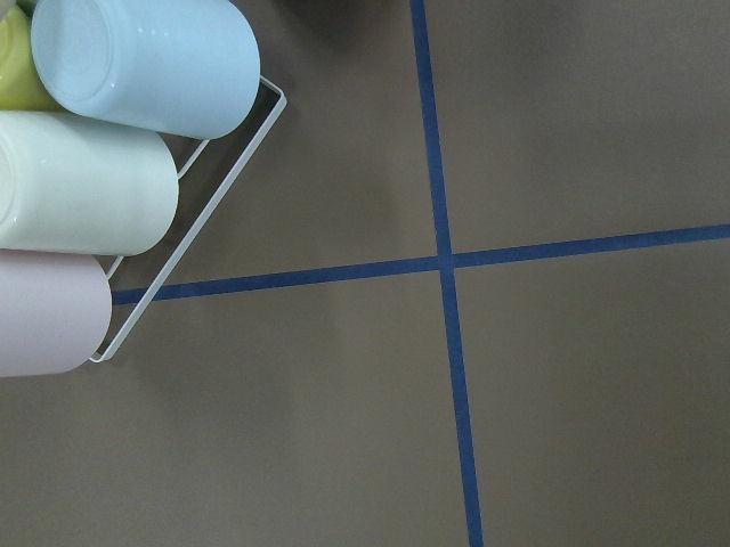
depth of the spot at [121, 515] 372 mm
What's the distance from my viewpoint to the spot at [487, 94]? 369 mm
what depth is the spot at [224, 190] at 367 mm
Give an estimate of the distance between the spot at [605, 323] and the spot at [170, 359]. 303 mm
